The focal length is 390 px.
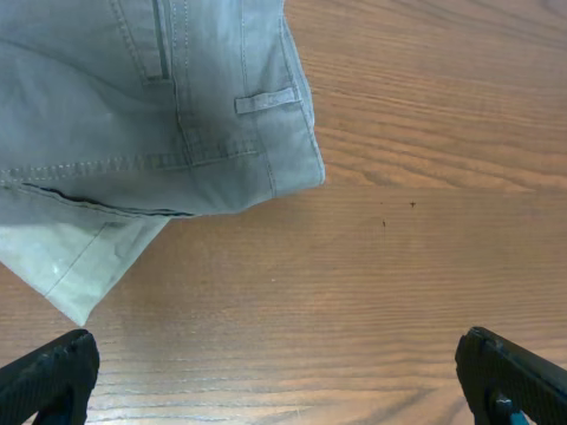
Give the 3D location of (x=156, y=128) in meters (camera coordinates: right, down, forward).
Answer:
(-0.073, -0.049, 0.220)

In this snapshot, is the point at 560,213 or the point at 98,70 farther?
the point at 560,213

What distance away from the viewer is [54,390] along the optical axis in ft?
0.254

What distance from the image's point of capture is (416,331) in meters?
0.333

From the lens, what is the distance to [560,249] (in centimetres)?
40.7

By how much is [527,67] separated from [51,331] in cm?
55.0

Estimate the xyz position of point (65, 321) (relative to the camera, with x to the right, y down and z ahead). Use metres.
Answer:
(-0.146, 0.073, 0.253)

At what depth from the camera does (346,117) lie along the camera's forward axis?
0.361 m

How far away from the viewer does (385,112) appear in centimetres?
37.6

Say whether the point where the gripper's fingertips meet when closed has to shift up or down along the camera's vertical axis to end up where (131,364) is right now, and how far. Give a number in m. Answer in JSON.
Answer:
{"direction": "down", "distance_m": 0.070}

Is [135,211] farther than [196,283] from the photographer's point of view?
No

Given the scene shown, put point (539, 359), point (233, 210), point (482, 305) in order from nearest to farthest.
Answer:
point (539, 359), point (233, 210), point (482, 305)

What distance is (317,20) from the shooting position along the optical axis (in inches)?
14.81

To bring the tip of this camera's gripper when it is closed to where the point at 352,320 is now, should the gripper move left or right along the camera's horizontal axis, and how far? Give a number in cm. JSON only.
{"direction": "right", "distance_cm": 5.9}

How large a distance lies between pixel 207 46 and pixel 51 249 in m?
0.159

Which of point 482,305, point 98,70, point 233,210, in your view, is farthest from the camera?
point 482,305

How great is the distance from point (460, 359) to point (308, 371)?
219mm

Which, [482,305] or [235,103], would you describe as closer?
[235,103]

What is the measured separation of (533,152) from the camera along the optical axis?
1.400 ft

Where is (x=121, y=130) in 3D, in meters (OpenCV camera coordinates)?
(-0.086, -0.044, 0.202)

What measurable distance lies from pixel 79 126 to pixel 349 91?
0.831 ft

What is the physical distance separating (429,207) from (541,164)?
0.167 metres

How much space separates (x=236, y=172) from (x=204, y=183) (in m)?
0.022

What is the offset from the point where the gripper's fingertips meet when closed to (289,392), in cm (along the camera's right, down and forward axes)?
(0.7, 10.2, 19.4)

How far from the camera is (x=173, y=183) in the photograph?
22.8 centimetres

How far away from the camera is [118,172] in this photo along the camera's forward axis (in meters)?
0.209

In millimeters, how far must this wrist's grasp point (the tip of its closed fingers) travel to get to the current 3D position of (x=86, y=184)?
161
